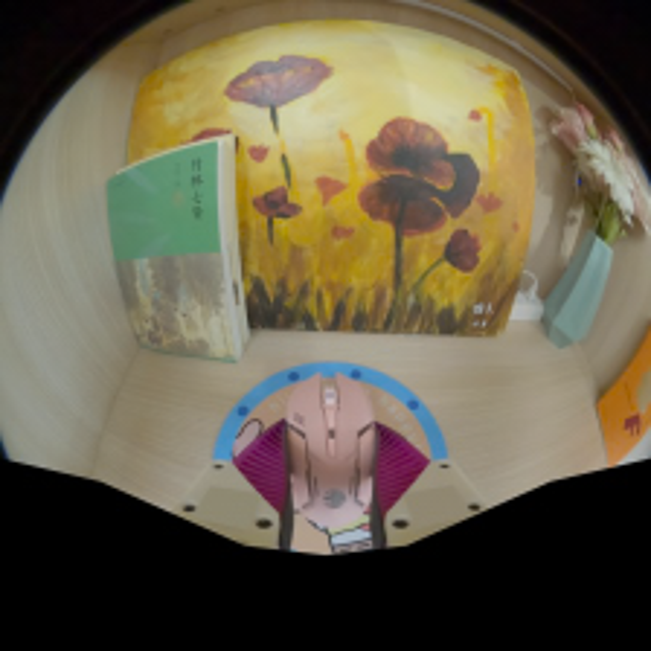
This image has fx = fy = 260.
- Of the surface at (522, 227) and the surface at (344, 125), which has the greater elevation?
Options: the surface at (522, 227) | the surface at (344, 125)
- the surface at (344, 125)
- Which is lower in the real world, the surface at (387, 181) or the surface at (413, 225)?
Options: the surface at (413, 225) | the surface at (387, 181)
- the surface at (413, 225)
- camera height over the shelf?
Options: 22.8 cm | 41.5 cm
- 22.8 cm
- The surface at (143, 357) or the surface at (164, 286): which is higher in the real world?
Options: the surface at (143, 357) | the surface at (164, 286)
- the surface at (164, 286)
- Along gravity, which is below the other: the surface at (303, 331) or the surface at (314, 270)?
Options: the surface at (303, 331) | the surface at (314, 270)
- the surface at (303, 331)
